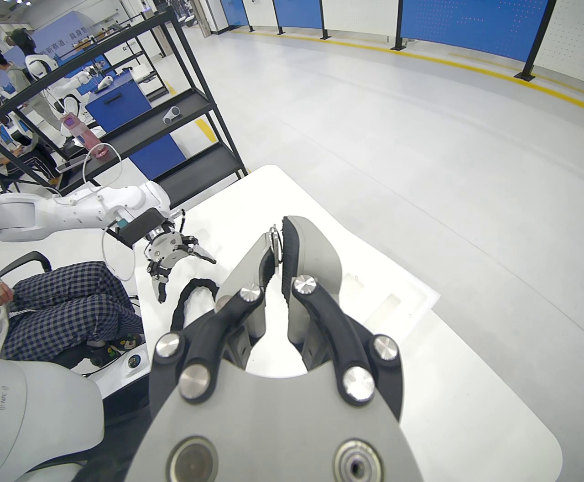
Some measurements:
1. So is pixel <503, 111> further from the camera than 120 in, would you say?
No
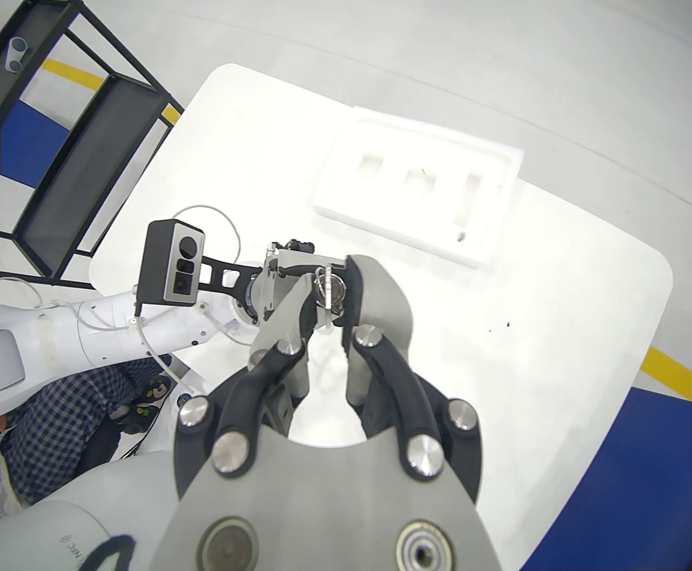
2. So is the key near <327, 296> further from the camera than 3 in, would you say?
Yes
